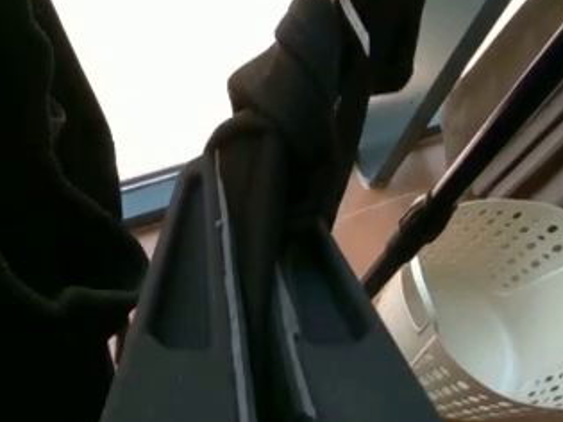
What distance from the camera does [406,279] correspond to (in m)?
1.016

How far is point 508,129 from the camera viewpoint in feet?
1.223

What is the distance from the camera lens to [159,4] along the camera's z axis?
1.107m

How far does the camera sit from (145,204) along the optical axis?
1.351 meters

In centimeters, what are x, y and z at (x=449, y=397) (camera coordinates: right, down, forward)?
(28.9, 32.9, 107.8)

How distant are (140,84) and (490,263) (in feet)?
2.832

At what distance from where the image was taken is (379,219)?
150.3 centimetres

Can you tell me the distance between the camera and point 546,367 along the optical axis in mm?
1208

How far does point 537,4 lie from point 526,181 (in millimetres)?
428

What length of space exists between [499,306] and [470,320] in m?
0.069

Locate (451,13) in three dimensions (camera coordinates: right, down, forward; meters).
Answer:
(0.298, -0.355, 1.079)

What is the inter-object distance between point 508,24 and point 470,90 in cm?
18.7

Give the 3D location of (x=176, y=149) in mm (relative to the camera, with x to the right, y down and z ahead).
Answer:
(-279, -162, 1483)

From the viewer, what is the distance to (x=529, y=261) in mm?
1261

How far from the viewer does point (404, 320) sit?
3.467 feet

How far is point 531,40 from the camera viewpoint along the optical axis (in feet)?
3.919

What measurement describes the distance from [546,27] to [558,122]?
20.7 cm
